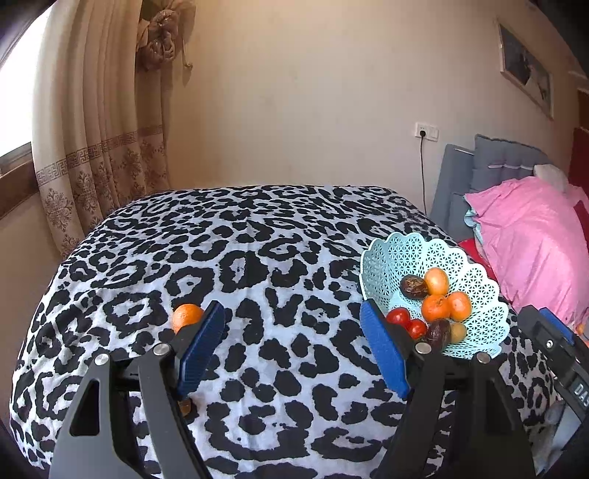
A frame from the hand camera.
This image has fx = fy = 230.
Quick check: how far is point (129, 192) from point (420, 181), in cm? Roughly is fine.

163

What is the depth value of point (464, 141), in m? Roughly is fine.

1.08

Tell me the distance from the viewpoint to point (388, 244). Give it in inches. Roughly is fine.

12

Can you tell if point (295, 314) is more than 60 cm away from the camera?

No.

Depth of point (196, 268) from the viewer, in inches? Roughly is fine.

12

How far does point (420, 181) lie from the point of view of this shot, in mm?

1240

